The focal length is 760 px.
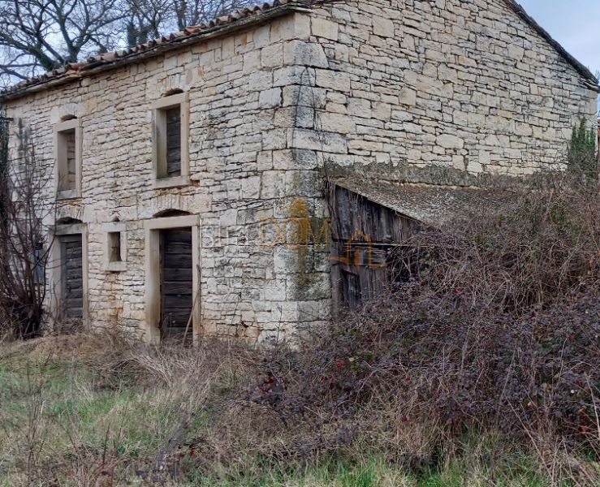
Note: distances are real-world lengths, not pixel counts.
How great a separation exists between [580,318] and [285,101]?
475 cm

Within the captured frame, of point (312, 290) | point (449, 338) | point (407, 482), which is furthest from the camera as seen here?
point (312, 290)

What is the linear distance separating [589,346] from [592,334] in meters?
0.10

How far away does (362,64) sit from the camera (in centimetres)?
985

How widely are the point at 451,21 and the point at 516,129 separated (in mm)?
2121

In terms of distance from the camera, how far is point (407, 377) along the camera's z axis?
6031 millimetres

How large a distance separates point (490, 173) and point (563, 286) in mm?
4862

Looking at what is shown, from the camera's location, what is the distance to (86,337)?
1114 cm

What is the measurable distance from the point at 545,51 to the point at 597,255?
21.9ft

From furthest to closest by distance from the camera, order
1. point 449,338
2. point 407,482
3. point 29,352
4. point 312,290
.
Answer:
point 29,352 > point 312,290 > point 449,338 > point 407,482

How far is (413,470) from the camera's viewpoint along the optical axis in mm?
5363

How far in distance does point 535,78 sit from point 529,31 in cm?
77

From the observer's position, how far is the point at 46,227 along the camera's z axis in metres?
13.2

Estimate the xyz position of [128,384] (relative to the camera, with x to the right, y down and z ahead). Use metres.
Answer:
(-1.97, 1.62, 8.67)

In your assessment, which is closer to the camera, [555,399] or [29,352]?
[555,399]

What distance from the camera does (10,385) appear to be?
8.52 meters

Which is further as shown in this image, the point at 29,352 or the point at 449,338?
the point at 29,352

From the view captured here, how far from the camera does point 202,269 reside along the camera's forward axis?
10203mm

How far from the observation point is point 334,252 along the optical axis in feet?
30.4

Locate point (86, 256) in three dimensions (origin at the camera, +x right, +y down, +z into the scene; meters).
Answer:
(-3.47, 0.22, 12.30)

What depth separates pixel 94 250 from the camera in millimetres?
12148

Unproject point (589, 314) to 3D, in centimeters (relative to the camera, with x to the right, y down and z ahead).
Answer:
(224, 55, 584)

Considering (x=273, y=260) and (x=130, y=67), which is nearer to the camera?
(x=273, y=260)
